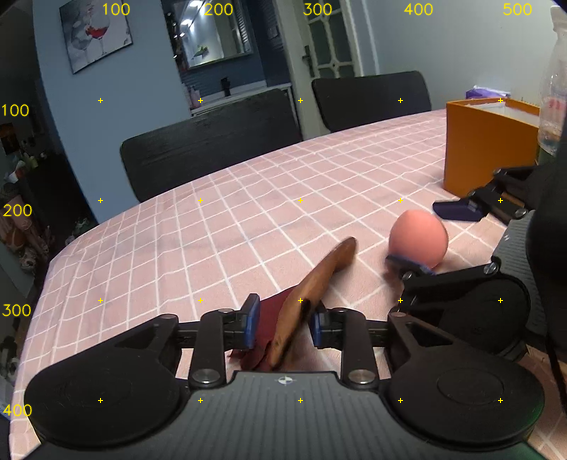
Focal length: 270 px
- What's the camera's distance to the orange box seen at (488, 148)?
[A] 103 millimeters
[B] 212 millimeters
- [B] 212 millimeters
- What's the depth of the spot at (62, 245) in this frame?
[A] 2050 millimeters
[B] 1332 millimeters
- [A] 2050 millimeters
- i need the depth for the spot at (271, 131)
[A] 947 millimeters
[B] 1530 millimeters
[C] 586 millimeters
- [C] 586 millimeters
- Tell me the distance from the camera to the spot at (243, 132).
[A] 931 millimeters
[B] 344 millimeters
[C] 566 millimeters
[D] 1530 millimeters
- [C] 566 millimeters
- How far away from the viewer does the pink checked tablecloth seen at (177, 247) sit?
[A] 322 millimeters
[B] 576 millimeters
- [A] 322 millimeters
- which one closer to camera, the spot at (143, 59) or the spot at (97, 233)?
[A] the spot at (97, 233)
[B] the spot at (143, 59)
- [A] the spot at (97, 233)
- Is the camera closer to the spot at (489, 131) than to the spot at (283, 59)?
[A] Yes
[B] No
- [A] Yes
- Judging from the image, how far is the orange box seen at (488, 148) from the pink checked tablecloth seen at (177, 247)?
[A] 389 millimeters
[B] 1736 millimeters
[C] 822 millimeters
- [A] 389 millimeters
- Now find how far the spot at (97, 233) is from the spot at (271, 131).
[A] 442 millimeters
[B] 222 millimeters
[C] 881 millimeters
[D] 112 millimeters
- [A] 442 millimeters
